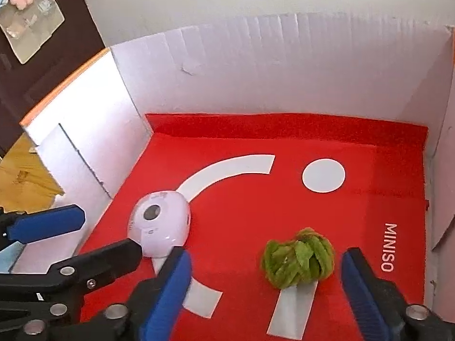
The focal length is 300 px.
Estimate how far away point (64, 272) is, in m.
0.10
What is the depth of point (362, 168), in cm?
21.4
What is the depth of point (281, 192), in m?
0.22
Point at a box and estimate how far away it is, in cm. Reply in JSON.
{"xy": [337, 64], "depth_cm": 18.7}
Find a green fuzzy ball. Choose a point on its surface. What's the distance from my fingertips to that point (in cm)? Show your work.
Where the fingertips would meet: at (266, 259), depth: about 12.9 cm
Green fuzzy ball: at (307, 257), depth: about 15.0 cm
Forward = object depth - fingertip depth = 15.0 - 12.9 = 2.1 cm
Right of the fingertips: about 2.2 cm
Down from the fingertips: about 0.5 cm
Distance = sqrt(forward^2 + right^2 + down^2) = sqrt(2.1^2 + 2.2^2 + 0.5^2) = 3.1 cm
